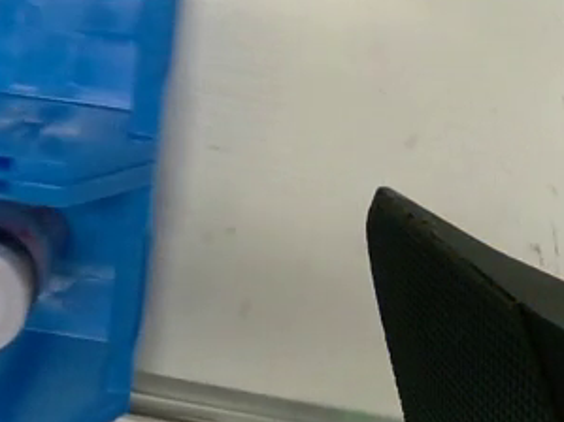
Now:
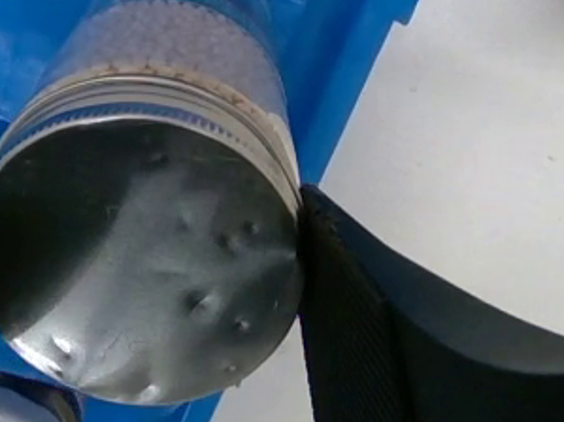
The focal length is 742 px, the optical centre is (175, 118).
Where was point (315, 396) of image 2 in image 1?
on the gripper
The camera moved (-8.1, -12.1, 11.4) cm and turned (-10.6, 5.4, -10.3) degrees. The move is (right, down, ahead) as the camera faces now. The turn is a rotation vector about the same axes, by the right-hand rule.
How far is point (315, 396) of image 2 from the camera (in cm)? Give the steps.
Match in image 1: it moves with the camera, so can't triangulate
Depth by eye: about 12.5 cm
